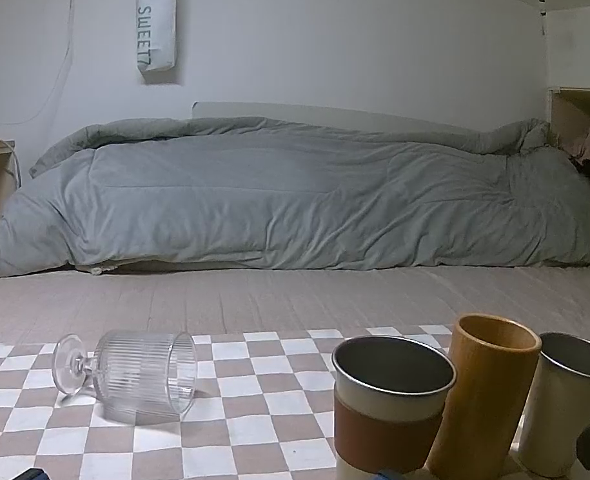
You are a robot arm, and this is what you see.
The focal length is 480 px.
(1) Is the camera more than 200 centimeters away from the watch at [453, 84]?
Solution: There isn't a watch in this view.
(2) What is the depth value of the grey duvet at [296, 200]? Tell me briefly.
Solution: 119.8 centimeters or so.
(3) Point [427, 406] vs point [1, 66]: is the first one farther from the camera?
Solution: No
